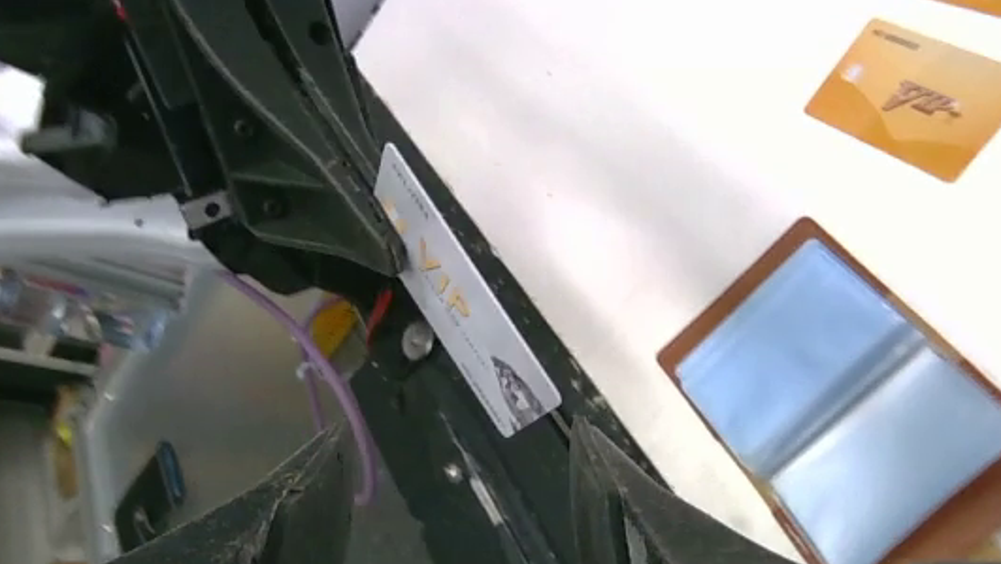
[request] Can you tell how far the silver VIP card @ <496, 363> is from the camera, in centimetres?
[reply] 21.4 centimetres
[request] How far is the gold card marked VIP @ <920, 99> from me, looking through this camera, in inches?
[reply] 13.2 inches
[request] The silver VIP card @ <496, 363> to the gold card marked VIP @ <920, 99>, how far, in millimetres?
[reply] 259 millimetres
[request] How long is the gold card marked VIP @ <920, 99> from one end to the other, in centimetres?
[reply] 8.2 centimetres
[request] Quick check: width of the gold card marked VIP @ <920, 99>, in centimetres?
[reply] 5.5 centimetres
